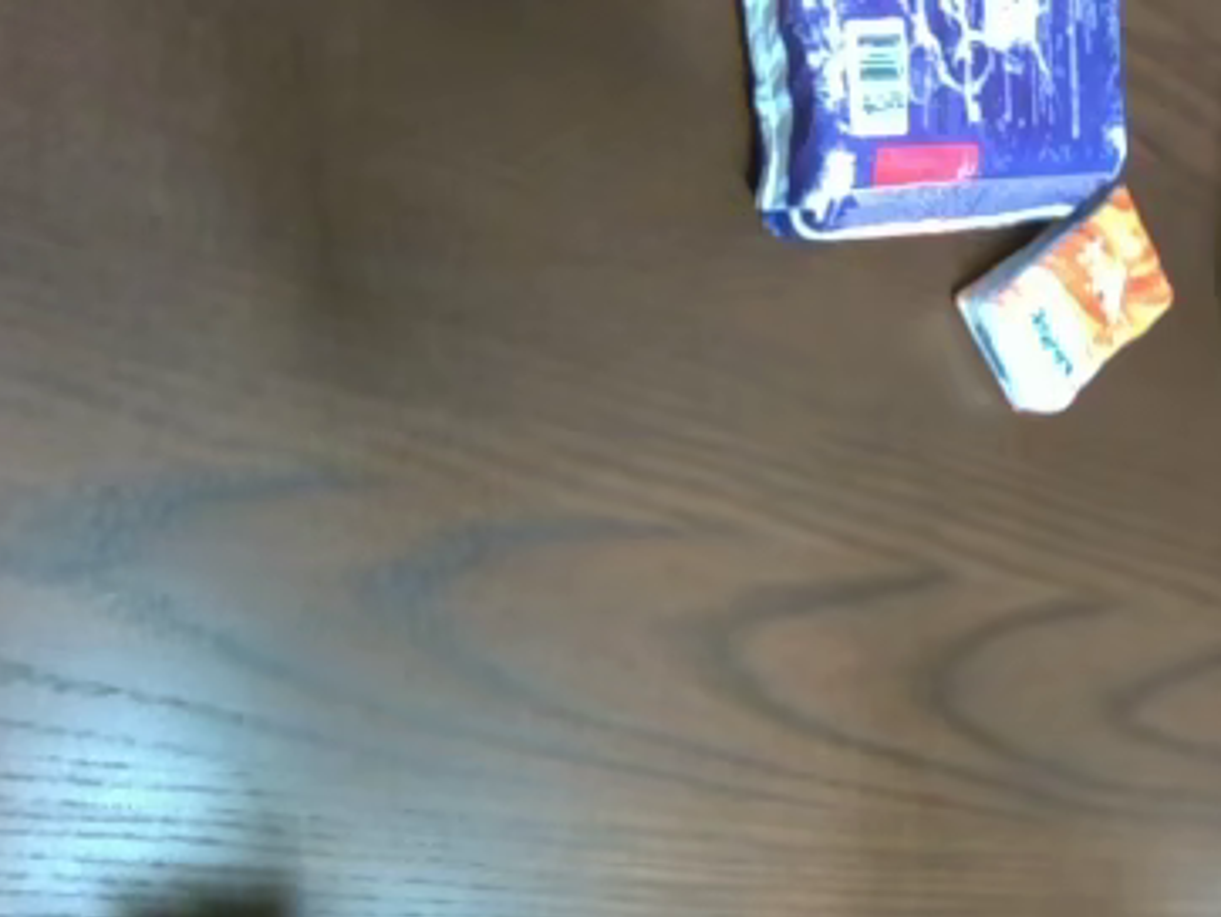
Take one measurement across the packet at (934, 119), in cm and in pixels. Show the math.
Actual size ~ 12.4 cm
Edge pixels: (760, 119), (1121, 119)
Apparent size = 1121 - 760 = 361 px
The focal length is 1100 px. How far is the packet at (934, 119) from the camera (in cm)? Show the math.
Distance = focal length * actual size / apparent size = 1100 * 12.4 / 361 = 37.8 cm
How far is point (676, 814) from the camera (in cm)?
40.2
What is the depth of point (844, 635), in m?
0.42
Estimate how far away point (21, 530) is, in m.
0.31
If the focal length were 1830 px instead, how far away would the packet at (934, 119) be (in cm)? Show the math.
Distance = focal length * actual size / apparent size = 1830 * 12.4 / 361 = 62.9 cm
